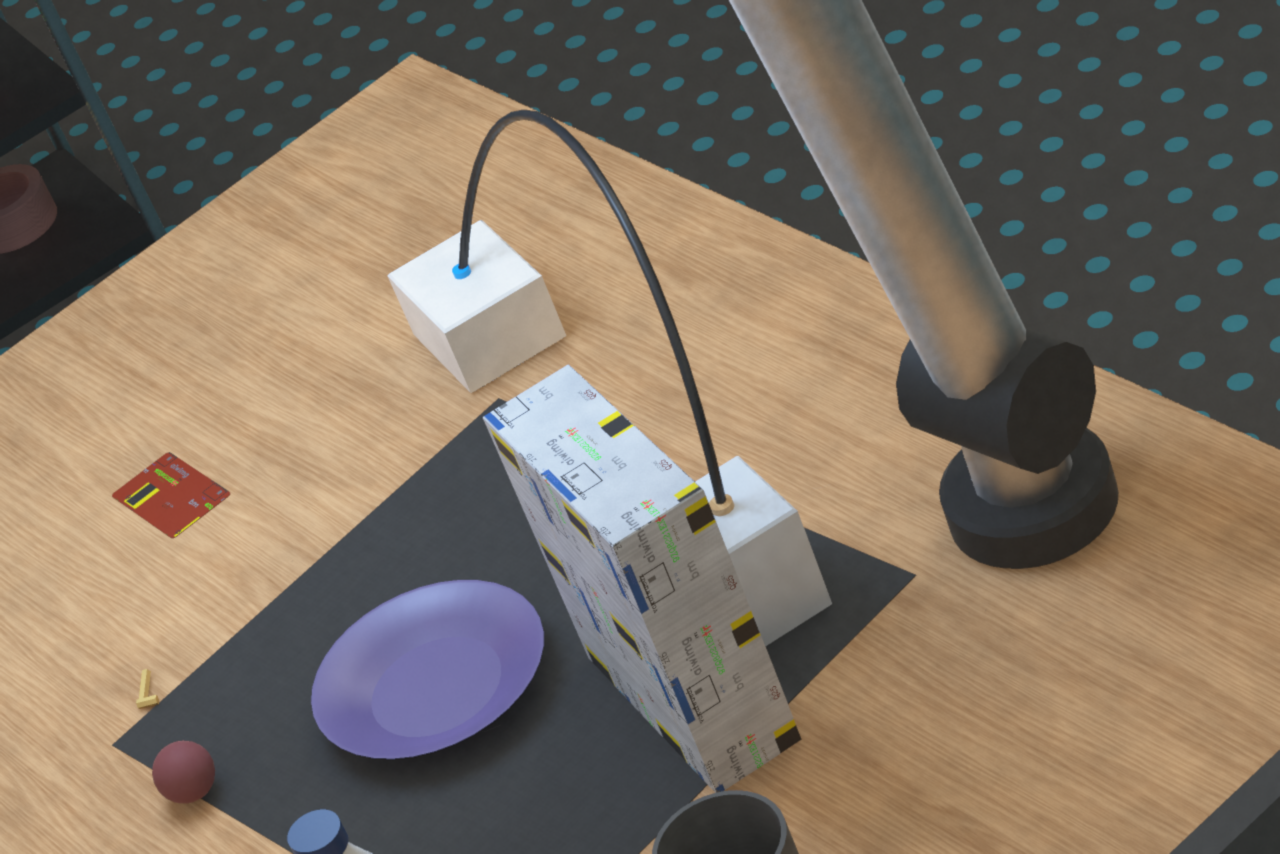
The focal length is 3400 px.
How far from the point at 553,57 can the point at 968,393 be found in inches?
75.42

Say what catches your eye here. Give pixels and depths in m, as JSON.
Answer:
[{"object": "card", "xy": [171, 495], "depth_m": 2.425}, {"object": "ball", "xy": [183, 772], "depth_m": 2.147}]

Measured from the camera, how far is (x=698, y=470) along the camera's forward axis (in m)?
2.270

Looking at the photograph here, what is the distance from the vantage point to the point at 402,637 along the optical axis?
2.218 meters

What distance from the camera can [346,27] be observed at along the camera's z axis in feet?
13.365

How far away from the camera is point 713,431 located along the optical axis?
7.532ft

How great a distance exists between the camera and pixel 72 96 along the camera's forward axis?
371.2 cm

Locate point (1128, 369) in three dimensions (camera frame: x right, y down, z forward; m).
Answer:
(0.456, -0.054, 3.174)

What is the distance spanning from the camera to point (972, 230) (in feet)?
6.479

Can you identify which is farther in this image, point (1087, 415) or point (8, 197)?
point (8, 197)

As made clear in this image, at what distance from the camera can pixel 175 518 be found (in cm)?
240.3

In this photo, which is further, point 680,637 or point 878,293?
point 878,293

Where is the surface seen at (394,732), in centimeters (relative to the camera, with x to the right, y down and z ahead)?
(-15.6, 19.4, 215.8)

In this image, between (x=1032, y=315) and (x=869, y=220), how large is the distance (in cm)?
136.7

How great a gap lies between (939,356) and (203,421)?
0.682 metres

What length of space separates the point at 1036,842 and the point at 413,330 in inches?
28.83

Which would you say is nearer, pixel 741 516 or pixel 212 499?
pixel 741 516

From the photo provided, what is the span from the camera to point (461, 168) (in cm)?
263.0
